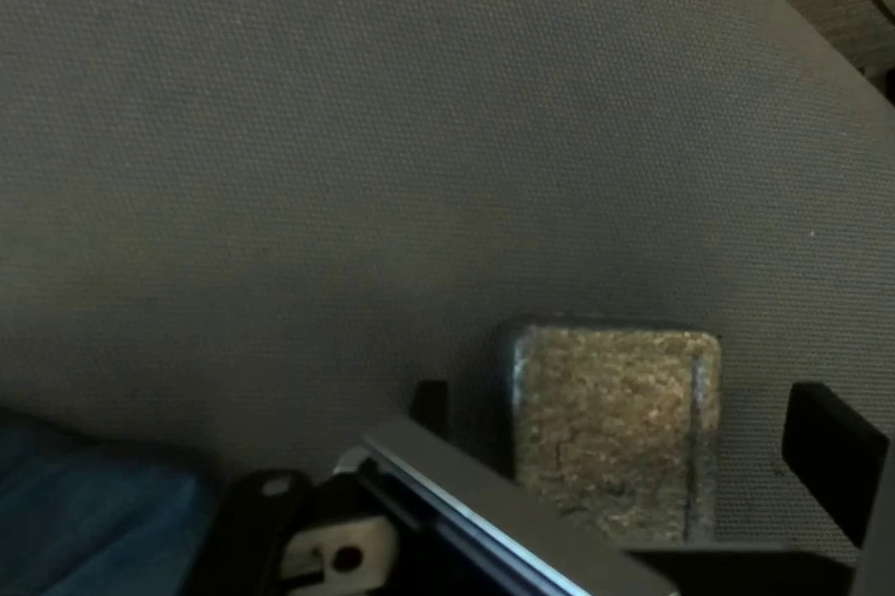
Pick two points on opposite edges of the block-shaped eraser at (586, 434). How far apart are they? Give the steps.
Physical size: about 4.9 cm
Opposite edges: (512, 433), (716, 438)
Apparent size = sqrt((716 - 512)^2 + (438 - 433)^2) = 204 px
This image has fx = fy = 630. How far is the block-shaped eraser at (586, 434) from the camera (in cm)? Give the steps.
Distance from the camera = focal length * physical size / apparent size = 630 * 4.9 / 204 = 15.1 cm
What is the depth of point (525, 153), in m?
0.160
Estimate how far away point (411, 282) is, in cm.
15.8
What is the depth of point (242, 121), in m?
0.149
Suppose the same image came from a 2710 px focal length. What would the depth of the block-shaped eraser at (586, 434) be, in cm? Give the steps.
Distance from the camera = focal length * physical size / apparent size = 2710 * 4.9 / 204 = 65.1 cm
